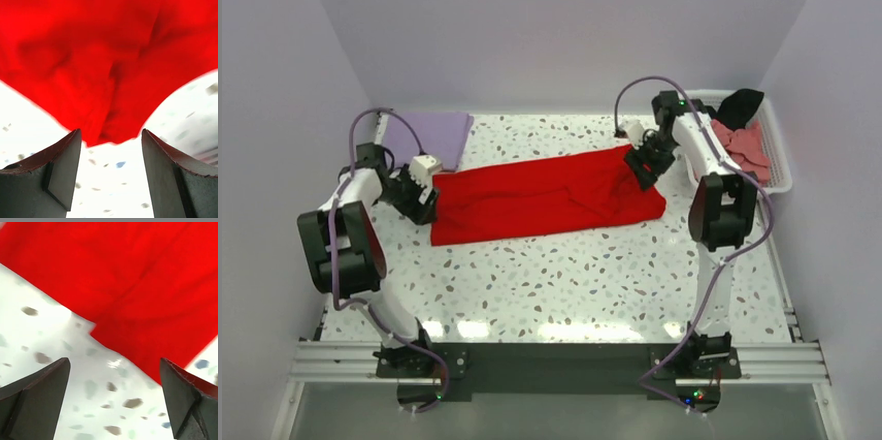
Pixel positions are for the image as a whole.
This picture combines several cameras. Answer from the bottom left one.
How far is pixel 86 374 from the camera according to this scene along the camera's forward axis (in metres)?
0.197

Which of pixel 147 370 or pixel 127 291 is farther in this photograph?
pixel 147 370

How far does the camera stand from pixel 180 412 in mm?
93

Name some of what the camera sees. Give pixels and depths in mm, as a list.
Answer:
- red t-shirt (148,281): 173 mm

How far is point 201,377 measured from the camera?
0.655 feet

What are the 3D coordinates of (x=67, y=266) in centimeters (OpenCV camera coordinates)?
(-3.9, -6.0, 16.9)

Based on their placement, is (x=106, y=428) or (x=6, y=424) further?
(x=106, y=428)

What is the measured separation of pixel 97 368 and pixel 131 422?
0.270 feet

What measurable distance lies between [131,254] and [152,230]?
0.030 metres

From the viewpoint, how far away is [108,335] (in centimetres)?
18.6

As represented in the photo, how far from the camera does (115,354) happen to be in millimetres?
192

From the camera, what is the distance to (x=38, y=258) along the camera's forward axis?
0.166 meters

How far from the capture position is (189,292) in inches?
6.94

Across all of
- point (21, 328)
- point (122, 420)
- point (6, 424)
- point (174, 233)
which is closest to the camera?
point (6, 424)

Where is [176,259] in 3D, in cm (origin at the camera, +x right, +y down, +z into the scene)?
(6.6, -7.1, 16.9)

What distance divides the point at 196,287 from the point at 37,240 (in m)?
0.157

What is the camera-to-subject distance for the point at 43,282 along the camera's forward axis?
0.564 ft
